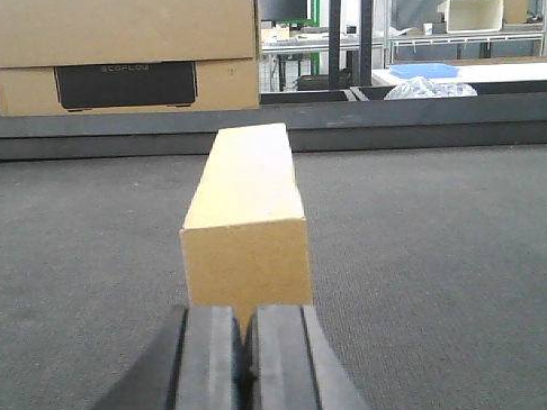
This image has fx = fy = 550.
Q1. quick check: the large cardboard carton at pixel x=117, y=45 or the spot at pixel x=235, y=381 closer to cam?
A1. The spot at pixel x=235, y=381

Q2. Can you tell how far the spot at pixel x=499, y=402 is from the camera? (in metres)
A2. 0.366 metres

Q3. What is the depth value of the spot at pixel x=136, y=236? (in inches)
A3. 25.0 inches

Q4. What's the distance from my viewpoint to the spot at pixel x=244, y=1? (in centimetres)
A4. 93.8 centimetres

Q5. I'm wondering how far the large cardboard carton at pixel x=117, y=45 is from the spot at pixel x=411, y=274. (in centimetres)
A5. 68.7 centimetres

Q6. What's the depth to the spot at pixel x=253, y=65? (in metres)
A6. 0.985 metres

